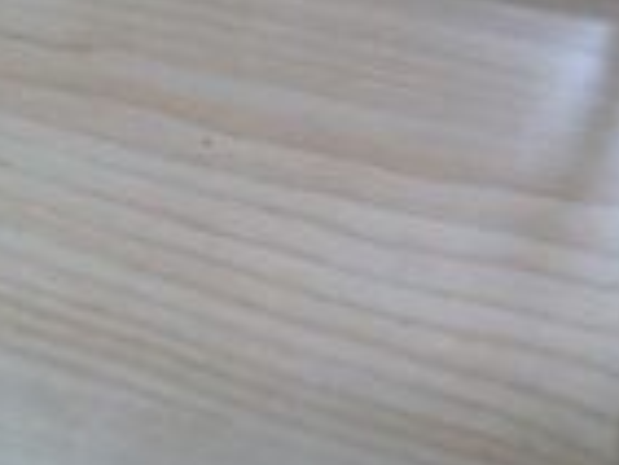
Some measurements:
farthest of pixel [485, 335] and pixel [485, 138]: pixel [485, 138]
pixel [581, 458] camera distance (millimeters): 150
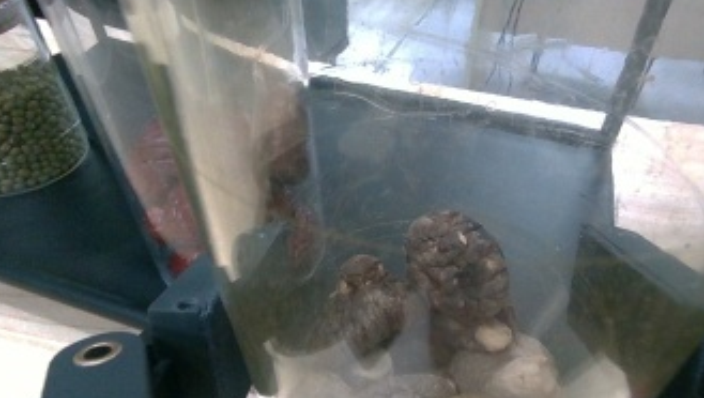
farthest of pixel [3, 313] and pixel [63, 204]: pixel [63, 204]
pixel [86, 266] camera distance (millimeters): 196
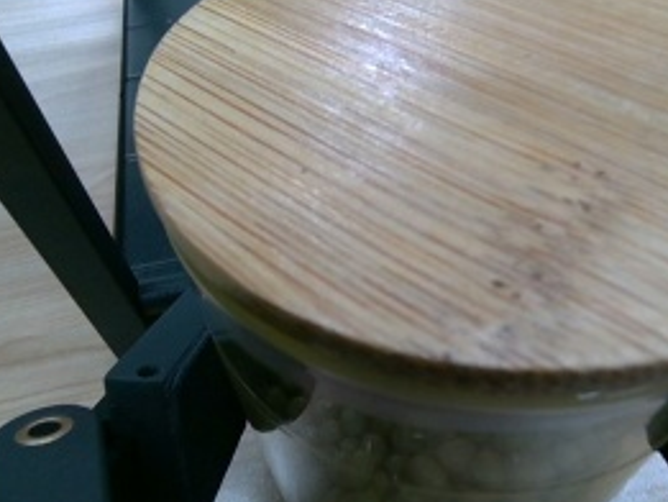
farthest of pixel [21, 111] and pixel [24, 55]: pixel [24, 55]
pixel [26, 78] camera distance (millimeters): 234
